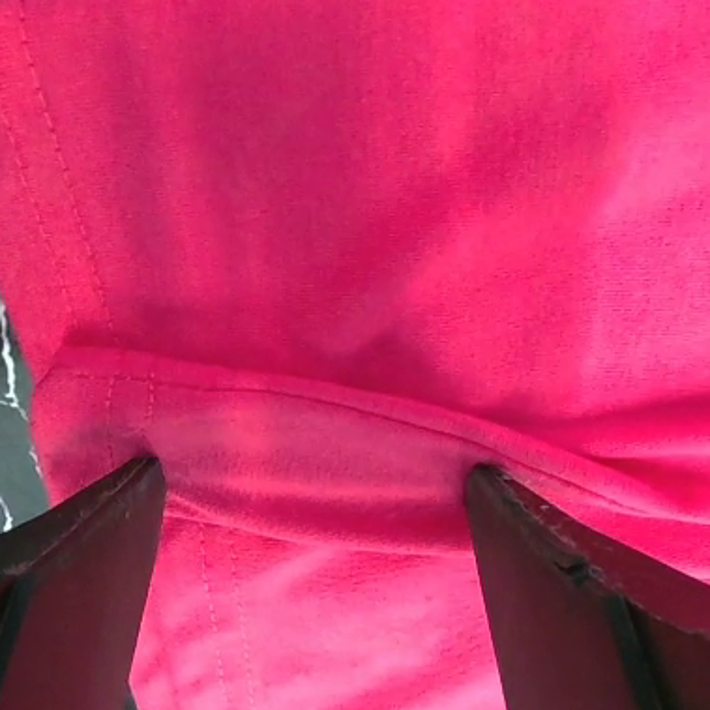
So if I just push forward from here, do I pass within 0.87 inches of the pink cloth at (351, 218)?
Answer: No
How far past the fingertips, in the pointing direction, is the pink cloth at (351, 218)? Answer in a sentence.
Answer: The gripper's remaining advance to be level with the pink cloth at (351, 218) is 0.9 inches.
